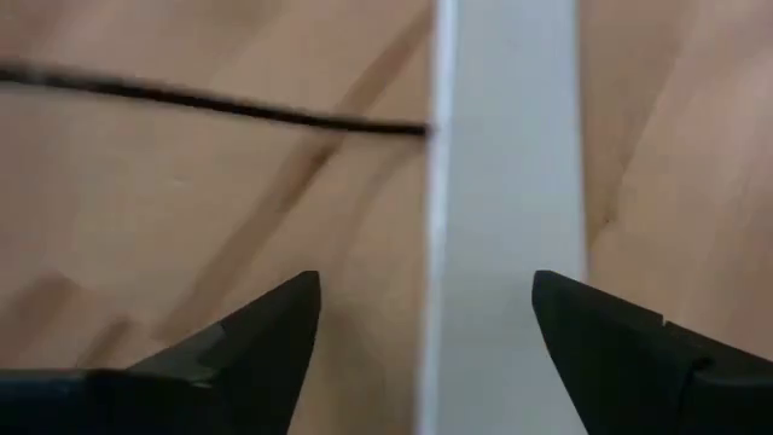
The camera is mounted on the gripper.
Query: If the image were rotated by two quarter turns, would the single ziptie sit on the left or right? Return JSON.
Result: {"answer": "right"}
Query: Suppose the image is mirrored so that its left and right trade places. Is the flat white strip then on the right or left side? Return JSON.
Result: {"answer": "left"}
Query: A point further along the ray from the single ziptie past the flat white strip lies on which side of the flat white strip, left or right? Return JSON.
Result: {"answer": "right"}
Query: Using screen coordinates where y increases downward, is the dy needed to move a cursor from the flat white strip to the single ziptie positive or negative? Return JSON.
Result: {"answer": "negative"}
